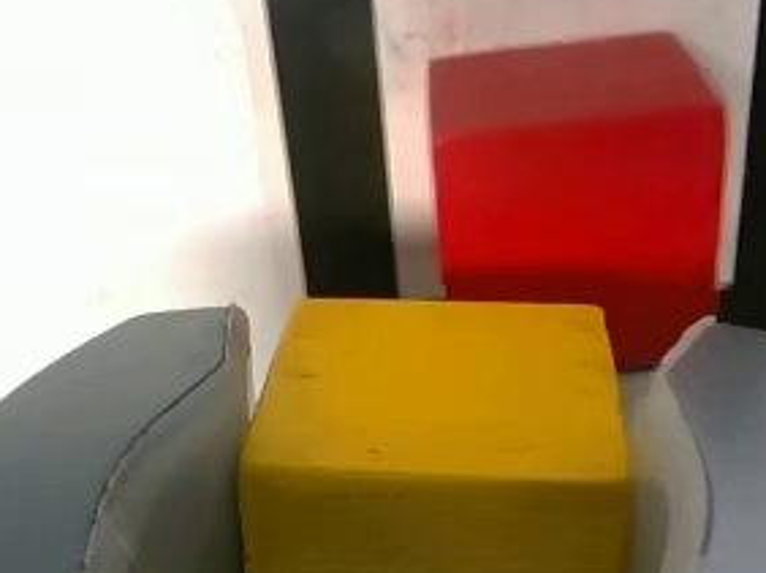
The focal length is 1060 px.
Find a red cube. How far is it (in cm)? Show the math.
Pixel: (585, 186)
Edge pixels: (431, 207), (727, 197)
Apparent span = √((727 − 431)² + (207 − 197)²) = 296 px
Real span ≈ 4.0 cm
Distance = focal length × real span / apparent span = 1060 × 4.0 / 296 = 14.3 cm
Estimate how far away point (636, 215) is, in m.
0.15
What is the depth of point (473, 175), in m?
0.15
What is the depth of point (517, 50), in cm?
17.8
